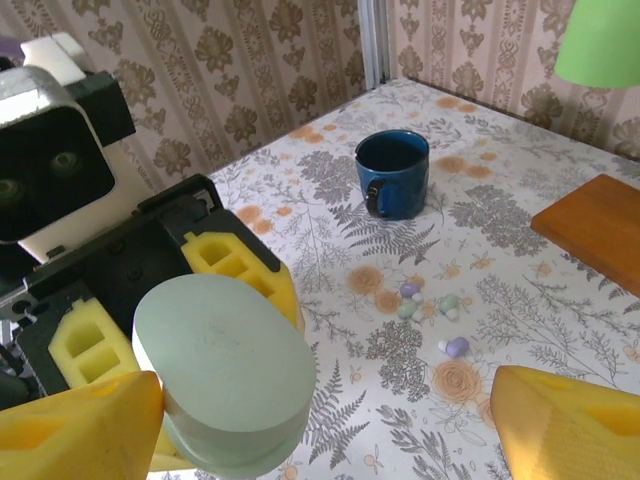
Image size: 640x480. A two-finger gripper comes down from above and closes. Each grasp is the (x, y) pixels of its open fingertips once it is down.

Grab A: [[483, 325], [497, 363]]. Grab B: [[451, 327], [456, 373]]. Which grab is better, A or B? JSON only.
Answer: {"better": "B", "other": "misses"}

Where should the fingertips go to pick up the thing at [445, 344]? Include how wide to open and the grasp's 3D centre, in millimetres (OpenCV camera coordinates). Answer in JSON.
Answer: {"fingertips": [[450, 332], [457, 368]], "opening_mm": 38, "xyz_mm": [125, 106, 371]}

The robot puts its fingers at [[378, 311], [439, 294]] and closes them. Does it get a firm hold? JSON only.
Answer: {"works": true}

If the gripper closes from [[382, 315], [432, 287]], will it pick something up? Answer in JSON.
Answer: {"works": true}

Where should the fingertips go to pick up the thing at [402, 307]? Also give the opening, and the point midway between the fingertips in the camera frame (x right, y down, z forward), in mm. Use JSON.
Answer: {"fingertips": [[391, 327], [426, 280]], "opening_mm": 71, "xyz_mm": [93, 68, 416]}

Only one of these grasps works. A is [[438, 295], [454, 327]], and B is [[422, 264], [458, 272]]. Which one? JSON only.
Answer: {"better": "A", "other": "misses"}

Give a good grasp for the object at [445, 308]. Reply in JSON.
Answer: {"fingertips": [[428, 305], [468, 312]]}

